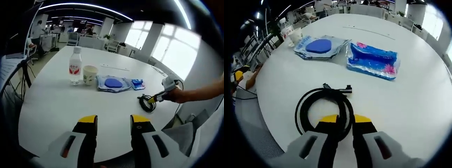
- Quick sanity check: the point at [373, 47] more than 10 centimetres out from the camera? True or false?
- True
- What distance separates the point at [297, 124] from the camera in cm? Tell me briefly.
- Roughly 11.1 centimetres from the viewpoint.
- Could you estimate how far the point at [296, 117] is from the camera in cm? Tell me briefly.
- Roughly 11.8 centimetres.
- So how far away from us is the point at [390, 126] in this picture in cm? Tell me briefly.
- Somewhere near 10.3 centimetres.
- The point at [364, 122] is how far from the camera in cm? Tell me briefly.
- 8.1 centimetres, roughly.
- what depth is the point at [305, 99] at
Report lengths in cm. Tell me briefly.
- 13.1 centimetres or so.
- I want to know how far the point at [350, 52] is from the camera. Report lengths in cm. Answer in a sentence.
- The depth is 17.3 centimetres.
- So how far is the point at [350, 52] from the point at [297, 124] in cm? Tell me briefly.
- Close to 20.6 centimetres.
